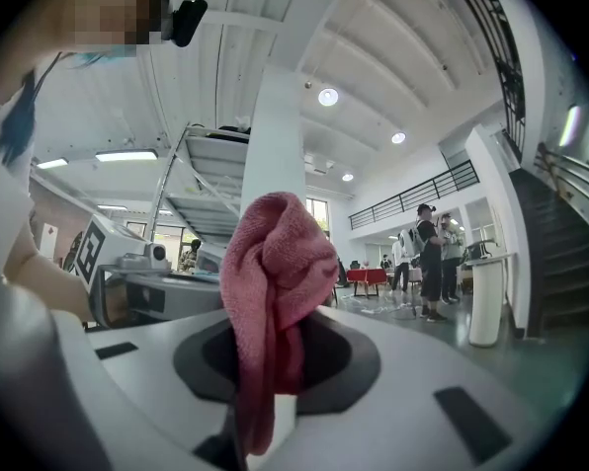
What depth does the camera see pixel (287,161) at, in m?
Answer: 0.58
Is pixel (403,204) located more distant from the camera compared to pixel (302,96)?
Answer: yes
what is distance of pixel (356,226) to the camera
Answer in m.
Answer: 7.10
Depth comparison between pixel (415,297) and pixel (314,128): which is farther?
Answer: pixel (314,128)
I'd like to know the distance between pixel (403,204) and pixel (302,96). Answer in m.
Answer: 5.26
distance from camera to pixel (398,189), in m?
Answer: 5.25
